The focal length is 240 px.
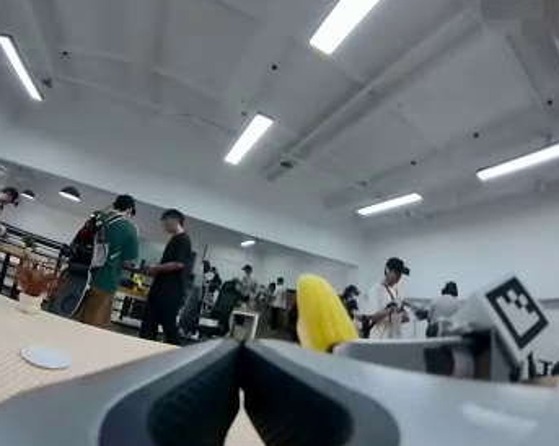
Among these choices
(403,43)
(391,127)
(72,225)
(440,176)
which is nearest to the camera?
(403,43)

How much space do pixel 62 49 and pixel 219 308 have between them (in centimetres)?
420.8

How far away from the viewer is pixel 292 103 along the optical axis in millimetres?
3037

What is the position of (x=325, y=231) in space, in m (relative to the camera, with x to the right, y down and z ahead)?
(0.948, 0.186, 5.152)

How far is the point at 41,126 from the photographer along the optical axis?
2.764m

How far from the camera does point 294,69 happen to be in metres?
2.548

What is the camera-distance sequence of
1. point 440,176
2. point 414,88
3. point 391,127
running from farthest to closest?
point 440,176 → point 391,127 → point 414,88

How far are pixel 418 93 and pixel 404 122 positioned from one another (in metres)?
0.474

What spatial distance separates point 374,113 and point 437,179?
187.9 centimetres

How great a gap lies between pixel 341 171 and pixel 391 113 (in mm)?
1435

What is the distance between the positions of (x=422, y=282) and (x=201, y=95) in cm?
479.7

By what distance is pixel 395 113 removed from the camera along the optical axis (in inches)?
108.87

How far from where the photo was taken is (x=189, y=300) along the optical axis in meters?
3.139

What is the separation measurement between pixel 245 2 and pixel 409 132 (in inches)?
96.46

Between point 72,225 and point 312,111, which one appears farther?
point 72,225

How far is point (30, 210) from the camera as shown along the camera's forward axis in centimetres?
439.9

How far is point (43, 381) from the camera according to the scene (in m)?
0.332

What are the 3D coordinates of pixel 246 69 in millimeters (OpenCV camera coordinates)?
(-331, -1833, 2613)

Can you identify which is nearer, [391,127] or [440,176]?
[391,127]

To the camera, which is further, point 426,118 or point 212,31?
point 426,118

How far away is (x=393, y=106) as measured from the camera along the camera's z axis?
2653 mm

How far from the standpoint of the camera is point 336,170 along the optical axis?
4078mm

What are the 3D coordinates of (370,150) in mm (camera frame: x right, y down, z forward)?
(1346, -1039, 3498)
